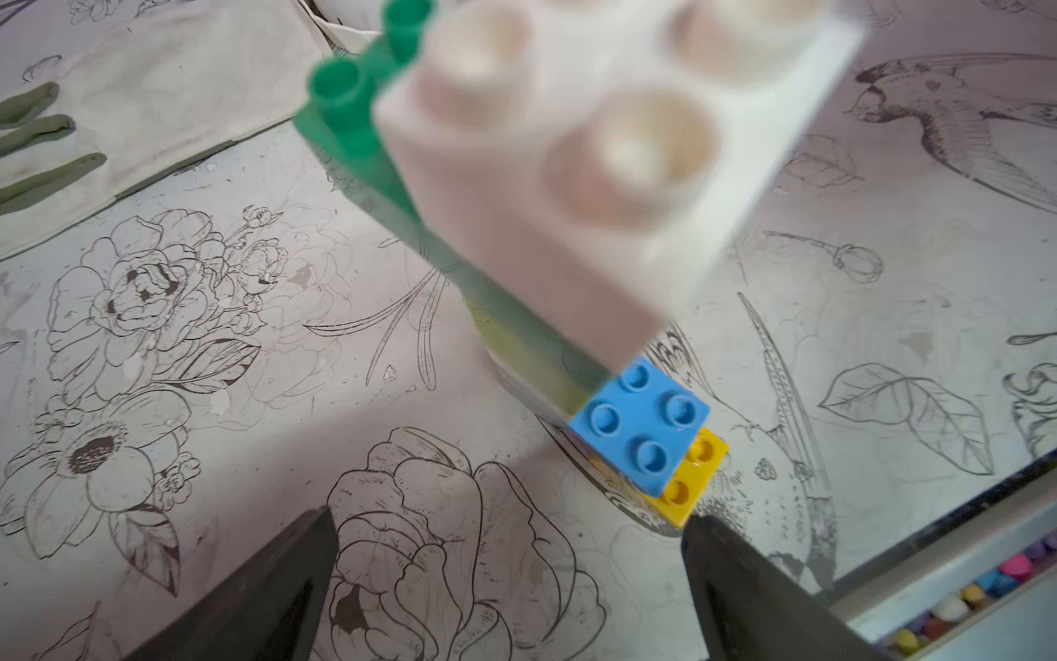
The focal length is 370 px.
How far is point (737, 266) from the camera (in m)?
0.19
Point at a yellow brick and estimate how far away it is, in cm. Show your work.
Pixel: (702, 460)
Opposite edges: (662, 514), (722, 440)
Size in the image = sqrt((722 - 662)^2 + (514 - 440)^2) = 95 px
Real size ≈ 3.1 cm
Distance from the camera = focal length * real size / size in the image = 370 * 3.1 / 95 = 12.1 cm
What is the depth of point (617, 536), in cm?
15.6
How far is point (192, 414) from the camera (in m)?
0.18
